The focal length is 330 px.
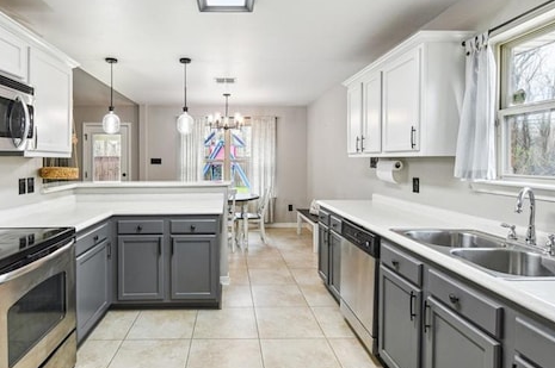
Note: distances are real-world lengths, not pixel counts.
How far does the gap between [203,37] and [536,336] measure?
9.56 feet

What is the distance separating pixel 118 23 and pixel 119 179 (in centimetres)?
434

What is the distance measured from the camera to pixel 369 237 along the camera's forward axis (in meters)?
2.33

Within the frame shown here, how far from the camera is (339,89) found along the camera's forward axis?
497 centimetres

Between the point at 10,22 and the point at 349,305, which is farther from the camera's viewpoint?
the point at 349,305

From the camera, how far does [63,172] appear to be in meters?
2.68

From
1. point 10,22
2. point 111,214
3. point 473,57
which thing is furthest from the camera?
point 111,214

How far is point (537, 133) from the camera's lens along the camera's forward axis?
2.00 meters

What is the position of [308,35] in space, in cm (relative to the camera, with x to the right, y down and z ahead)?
(26, -133, 298)

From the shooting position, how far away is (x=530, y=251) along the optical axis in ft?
5.72

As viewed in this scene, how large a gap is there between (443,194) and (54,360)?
2728mm

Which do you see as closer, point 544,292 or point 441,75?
point 544,292

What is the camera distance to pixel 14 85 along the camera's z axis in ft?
6.03

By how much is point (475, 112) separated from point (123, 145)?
19.6 feet

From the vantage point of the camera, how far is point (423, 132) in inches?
93.3

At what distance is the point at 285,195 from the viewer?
695cm

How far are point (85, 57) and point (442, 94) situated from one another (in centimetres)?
341

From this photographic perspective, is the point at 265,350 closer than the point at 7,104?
No

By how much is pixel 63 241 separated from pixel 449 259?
6.60 feet

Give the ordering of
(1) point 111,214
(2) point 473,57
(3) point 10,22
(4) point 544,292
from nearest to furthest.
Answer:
(4) point 544,292 < (3) point 10,22 < (2) point 473,57 < (1) point 111,214

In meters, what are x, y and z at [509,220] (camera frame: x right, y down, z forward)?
(1.27, 0.20, 2.04)

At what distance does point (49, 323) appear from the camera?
1698 millimetres

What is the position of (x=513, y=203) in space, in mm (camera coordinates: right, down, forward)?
(1278, 99, 2009)
